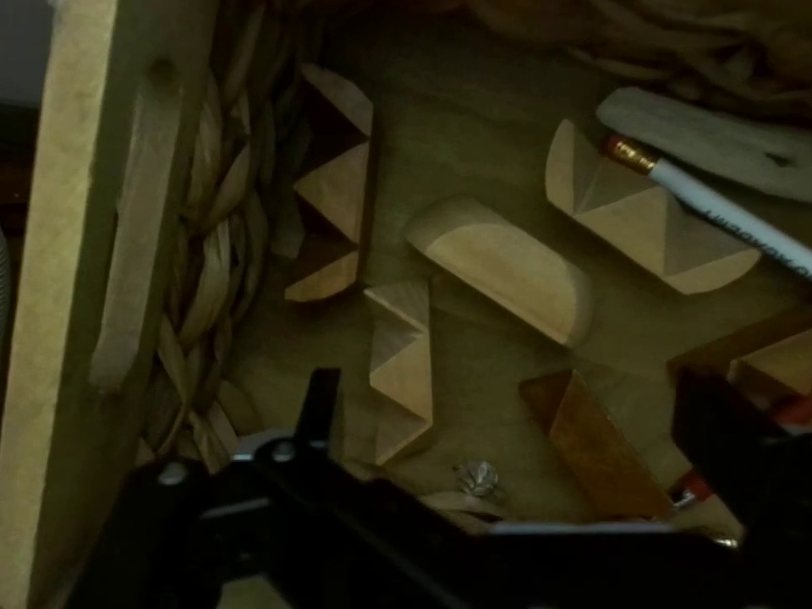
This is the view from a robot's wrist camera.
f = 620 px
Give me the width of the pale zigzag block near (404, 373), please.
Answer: Best guess: 2 centimetres.
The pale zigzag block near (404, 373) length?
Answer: About 6 centimetres, I think.
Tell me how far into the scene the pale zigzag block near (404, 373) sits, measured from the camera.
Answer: Approximately 21 centimetres.
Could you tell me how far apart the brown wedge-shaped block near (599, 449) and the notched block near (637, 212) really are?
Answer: Around 8 centimetres.
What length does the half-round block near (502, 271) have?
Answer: I'd guess 7 centimetres.
